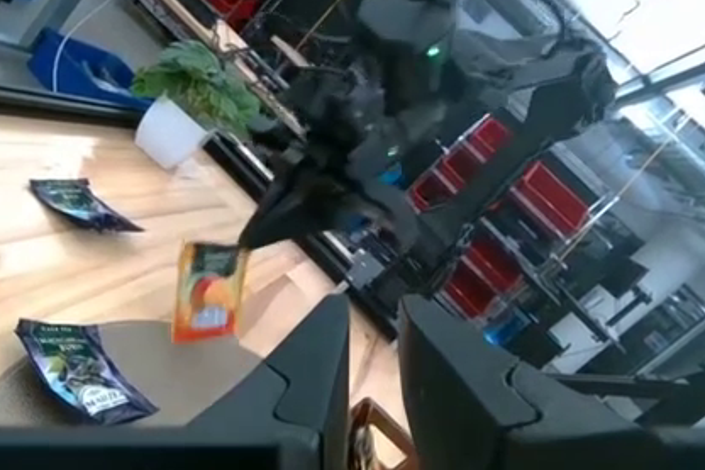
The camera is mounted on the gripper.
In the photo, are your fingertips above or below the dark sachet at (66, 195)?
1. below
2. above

1

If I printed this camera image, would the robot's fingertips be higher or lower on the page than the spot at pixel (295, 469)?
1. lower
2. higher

2

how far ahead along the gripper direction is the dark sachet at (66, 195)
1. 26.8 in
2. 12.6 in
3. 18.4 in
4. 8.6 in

2

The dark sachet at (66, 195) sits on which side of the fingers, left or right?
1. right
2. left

2

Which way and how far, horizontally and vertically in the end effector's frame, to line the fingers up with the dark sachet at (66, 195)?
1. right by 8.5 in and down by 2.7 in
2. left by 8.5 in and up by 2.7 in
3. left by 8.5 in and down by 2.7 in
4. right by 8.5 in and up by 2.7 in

3

